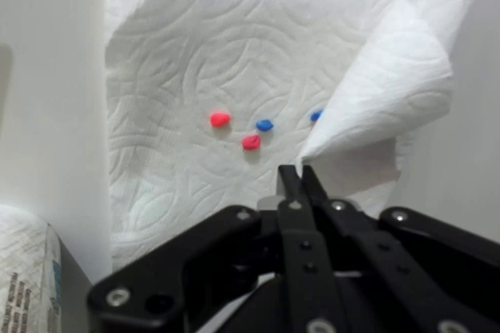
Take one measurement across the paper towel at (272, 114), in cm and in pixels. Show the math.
Real size: about 15.5 cm
Endpoints: (108, 118), (447, 111)
Size in pixels = sqrt((447 - 108)^2 + (118 - 111)^2) = 339 px
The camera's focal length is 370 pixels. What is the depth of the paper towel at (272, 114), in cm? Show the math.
Distance from the camera = focal length * real size / size in pixels = 370 * 15.5 / 339 = 16.9 cm
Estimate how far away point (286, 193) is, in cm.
14.3
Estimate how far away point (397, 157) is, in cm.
22.2
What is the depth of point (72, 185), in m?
0.180
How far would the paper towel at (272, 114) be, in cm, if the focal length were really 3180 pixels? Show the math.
Distance from the camera = focal length * real size / size in pixels = 3180 * 15.5 / 339 = 145.4 cm
